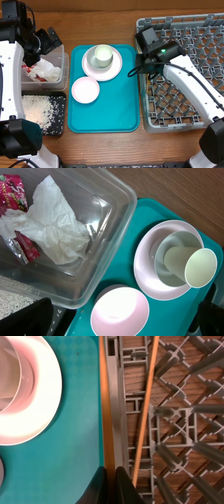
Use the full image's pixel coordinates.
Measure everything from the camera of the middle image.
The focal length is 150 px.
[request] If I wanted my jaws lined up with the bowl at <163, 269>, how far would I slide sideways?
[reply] right 8.7cm
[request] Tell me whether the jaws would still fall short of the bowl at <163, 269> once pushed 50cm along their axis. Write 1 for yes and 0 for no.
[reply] 0
